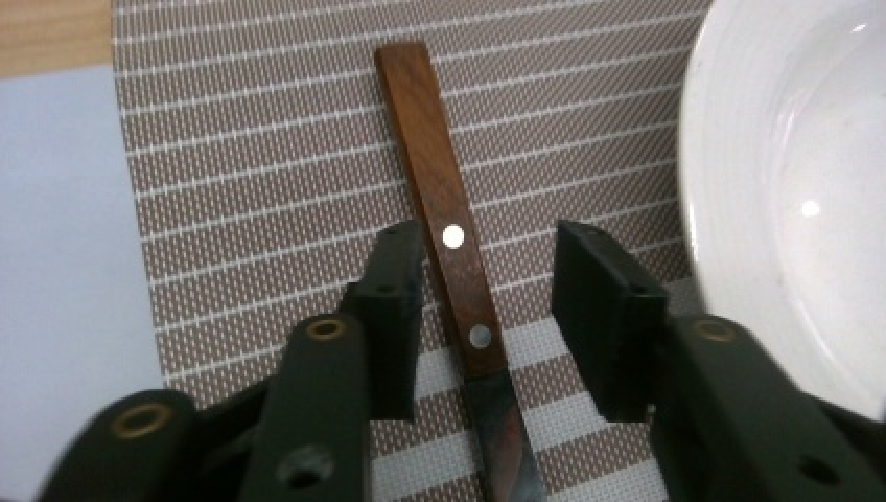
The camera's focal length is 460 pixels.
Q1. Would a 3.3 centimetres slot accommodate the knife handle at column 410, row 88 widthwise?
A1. Yes

